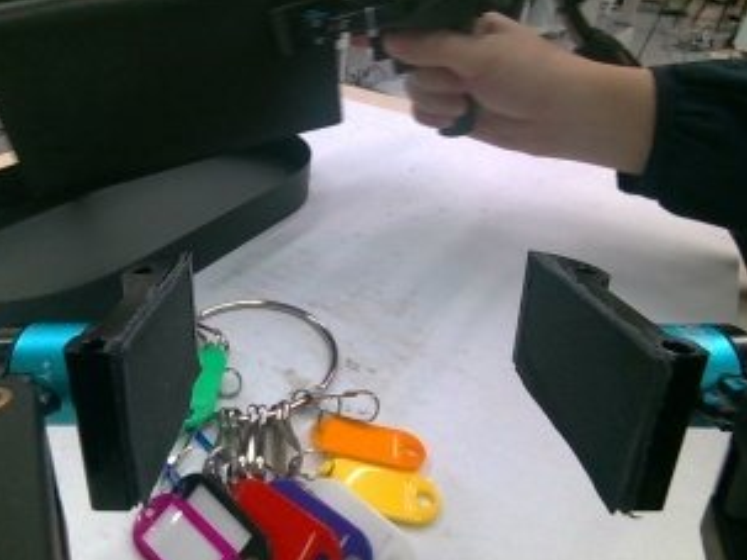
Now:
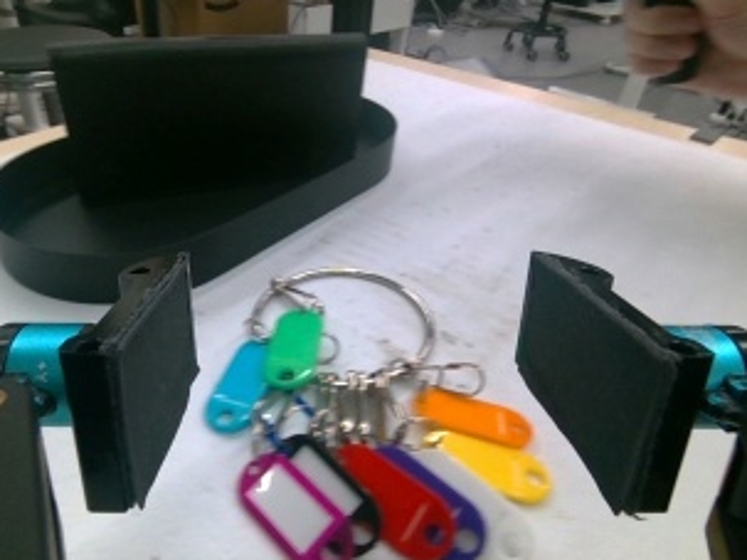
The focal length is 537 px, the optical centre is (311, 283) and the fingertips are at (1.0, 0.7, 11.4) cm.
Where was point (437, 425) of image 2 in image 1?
[333, 453]
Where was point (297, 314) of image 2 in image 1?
[204, 349]
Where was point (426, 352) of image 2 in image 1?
[329, 381]
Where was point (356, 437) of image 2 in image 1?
[250, 472]
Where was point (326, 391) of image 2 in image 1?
[227, 426]
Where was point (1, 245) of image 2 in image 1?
out of view
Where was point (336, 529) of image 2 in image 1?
out of view
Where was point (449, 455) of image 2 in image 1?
[342, 483]
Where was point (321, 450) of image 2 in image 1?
[215, 487]
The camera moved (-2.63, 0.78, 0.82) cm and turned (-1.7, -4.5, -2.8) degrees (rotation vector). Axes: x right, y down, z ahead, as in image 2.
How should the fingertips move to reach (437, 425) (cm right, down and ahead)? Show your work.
Same point in image 1: (333, 453)
Lens distortion: small
Without the rotation = (333, 453) rotated by (1.7, 4.5, 2.8) degrees = (367, 438)
Parallax in x = 367 - 437 = -70 px
Pixels from centre = 367 - 311 = 56 px
Depth = (focal length * move right - pixels from centre * move ahead) / parallax = (537 * (-2.63) - 56 * 0.82) / (-70) = (-1412.31 - 45.92) / (-70) = -1458.23 / (-70) = 20.8 cm
Right of the camera = (x - centre x) * depth / focal length = (437 - 311) * 20.8 / 537 = 4.9 cm
Down from the camera = (y - centre y) * depth / focal length = (425 - 283) * 20.8 / 537 = 5.5 cm
Offset = (right, down, depth) - fingertips = (4.9, 5.5, 20.8) - (1.0, 0.7, 11.4) = (3.9, 4.8, 9.4) cm
Would closing now pinch that exact spot? no
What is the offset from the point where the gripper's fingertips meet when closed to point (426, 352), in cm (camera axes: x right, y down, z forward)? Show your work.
Same point in image 1: (329, 381)
Lens distortion: small
Without the rotation = (329, 381) rotated by (1.7, 4.5, 2.8) degrees = (367, 367)
Parallax in x = 367 - 426 = -59 px
Pixels from centre = 367 - 311 = 56 px
Depth = (focal length * move right - pixels from centre * move ahead) / parallax = (537 * (-2.63) - 56 * 0.82) / (-59) = (-1412.31 - 45.92) / (-59) = -1458.23 / (-59) = 24.7 cm
Right of the camera = (x - centre x) * depth / focal length = (426 - 311) * 24.7 / 537 = 5.3 cm
Down from the camera = (y - centre y) * depth / focal length = (352 - 283) * 24.7 / 537 = 3.2 cm
Offset = (right, down, depth) - fingertips = (5.3, 3.2, 24.7) - (1.0, 0.7, 11.4) = (4.3, 2.5, 13.3) cm
Would closing now pinch that exact spot? no
